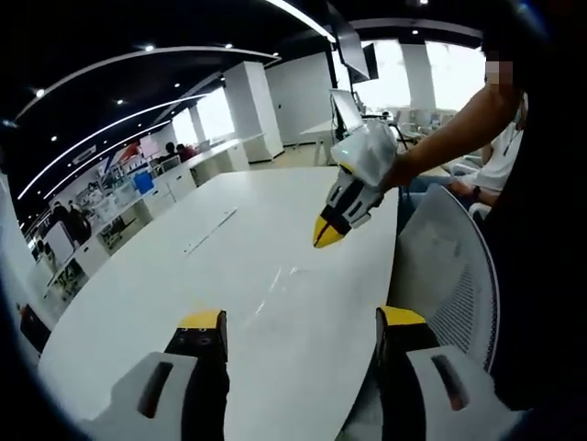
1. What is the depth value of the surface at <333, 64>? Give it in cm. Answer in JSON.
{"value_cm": 80.3}
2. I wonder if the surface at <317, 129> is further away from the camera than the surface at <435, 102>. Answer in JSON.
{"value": false}
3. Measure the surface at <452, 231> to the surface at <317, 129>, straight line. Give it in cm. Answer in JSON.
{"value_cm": 246.0}
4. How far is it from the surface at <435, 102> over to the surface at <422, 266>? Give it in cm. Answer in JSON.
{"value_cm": 475.3}
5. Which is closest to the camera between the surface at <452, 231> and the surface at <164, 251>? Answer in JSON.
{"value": "surface at <452, 231>"}
